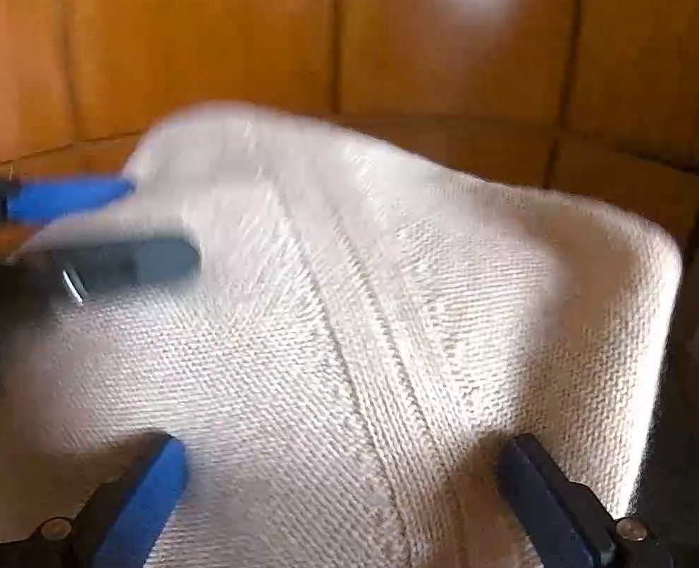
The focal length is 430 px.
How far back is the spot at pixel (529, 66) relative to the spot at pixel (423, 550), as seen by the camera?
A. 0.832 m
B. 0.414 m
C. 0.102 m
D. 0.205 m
B
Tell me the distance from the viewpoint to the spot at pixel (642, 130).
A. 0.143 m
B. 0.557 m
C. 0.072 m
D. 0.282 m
B
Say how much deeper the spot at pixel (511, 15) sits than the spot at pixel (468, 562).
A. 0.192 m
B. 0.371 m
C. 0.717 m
B
